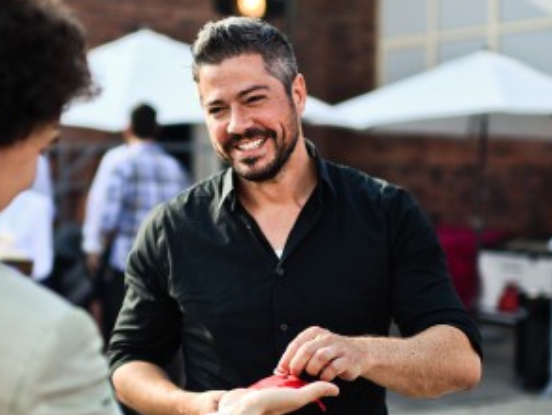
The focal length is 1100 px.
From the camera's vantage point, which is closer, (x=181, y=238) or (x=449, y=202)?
(x=181, y=238)

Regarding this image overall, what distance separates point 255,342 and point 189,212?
398 millimetres

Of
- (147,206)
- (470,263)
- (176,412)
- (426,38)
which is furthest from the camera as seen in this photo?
(426,38)

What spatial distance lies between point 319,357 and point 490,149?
12907mm

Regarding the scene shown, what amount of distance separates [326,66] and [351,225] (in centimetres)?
1480

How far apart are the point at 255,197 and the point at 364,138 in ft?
47.6

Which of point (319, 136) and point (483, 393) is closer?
point (483, 393)

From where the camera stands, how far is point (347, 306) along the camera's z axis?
2592 mm

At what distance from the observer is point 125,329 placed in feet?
9.05

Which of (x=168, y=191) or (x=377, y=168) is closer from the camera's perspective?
(x=168, y=191)

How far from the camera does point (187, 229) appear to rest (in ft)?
8.96

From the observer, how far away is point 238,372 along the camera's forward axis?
259cm

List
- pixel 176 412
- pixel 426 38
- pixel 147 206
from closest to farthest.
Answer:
pixel 176 412, pixel 147 206, pixel 426 38

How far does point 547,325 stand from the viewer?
32.7ft

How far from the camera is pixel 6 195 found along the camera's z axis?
1666 millimetres

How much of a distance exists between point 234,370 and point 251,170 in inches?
19.1

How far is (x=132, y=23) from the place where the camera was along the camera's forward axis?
15606mm

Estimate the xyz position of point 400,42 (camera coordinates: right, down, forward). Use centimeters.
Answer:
(182, -241, 1642)

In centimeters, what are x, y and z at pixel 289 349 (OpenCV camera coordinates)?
(3, 29, 225)

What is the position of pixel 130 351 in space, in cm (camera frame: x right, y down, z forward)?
(-37, 37, 275)

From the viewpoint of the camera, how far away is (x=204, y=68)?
2738mm

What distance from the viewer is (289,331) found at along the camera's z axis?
8.39 ft

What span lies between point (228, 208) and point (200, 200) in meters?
0.10
